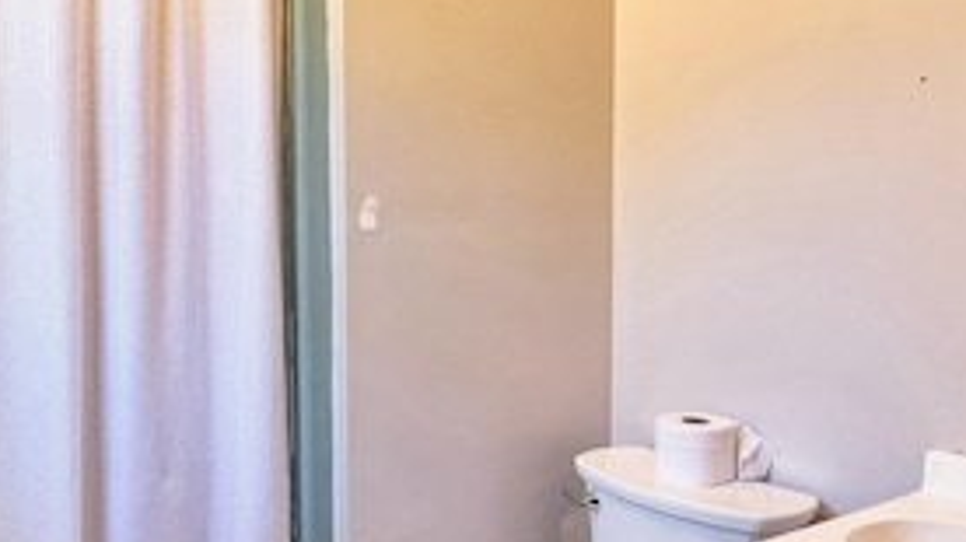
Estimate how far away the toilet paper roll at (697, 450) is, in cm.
151.7
